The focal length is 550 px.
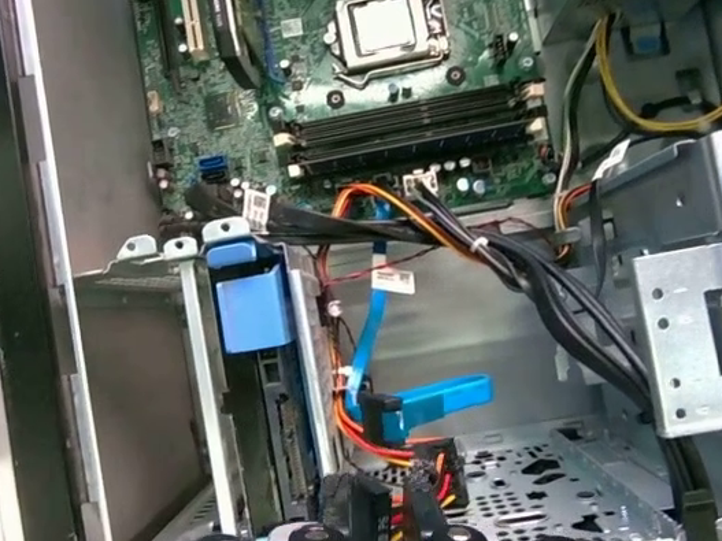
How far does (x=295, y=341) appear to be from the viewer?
207 mm

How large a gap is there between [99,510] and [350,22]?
0.967ft

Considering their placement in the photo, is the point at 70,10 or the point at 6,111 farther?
the point at 70,10

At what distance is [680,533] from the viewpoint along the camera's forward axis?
0.569ft

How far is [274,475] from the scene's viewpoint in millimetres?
193

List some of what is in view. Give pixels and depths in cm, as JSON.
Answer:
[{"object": "motherboard", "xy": [373, 74], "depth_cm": 33.7}, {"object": "blue latch", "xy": [247, 310], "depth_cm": 19.3}]

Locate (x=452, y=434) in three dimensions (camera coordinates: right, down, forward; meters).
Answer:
(0.058, 0.104, 0.342)

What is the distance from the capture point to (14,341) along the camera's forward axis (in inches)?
7.02

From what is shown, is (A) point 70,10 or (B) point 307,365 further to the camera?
(A) point 70,10

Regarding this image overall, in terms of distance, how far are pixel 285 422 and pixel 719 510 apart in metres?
0.17

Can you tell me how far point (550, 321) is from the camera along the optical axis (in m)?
0.23

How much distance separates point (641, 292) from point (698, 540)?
3.14 inches

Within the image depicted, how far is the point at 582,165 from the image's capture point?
13.17 inches

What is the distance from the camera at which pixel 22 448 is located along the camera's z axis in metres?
0.18

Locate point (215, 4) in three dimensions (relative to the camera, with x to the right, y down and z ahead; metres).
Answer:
(-0.073, -0.134, 0.274)

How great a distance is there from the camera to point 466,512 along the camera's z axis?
0.25 meters

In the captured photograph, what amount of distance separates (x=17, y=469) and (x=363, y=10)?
0.30 metres

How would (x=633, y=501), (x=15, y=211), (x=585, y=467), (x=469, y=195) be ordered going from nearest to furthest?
(x=15, y=211) < (x=633, y=501) < (x=585, y=467) < (x=469, y=195)
